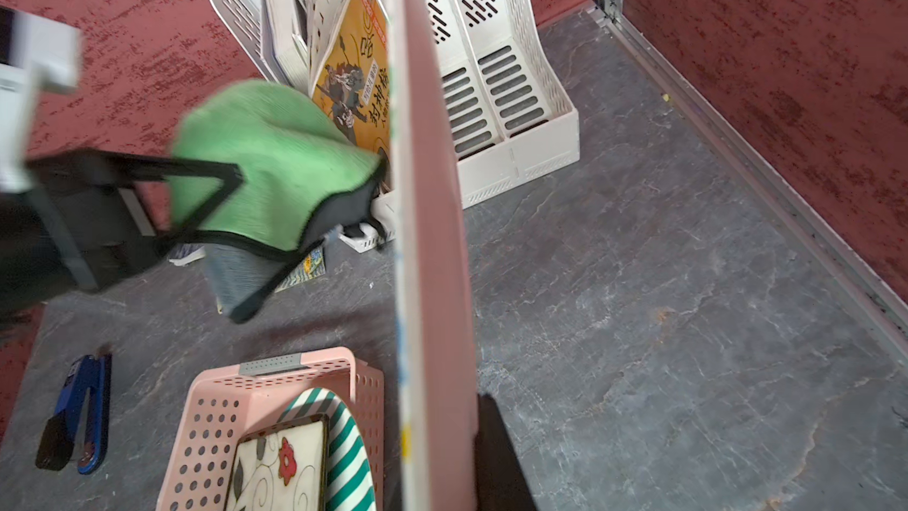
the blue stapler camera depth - 546 mm
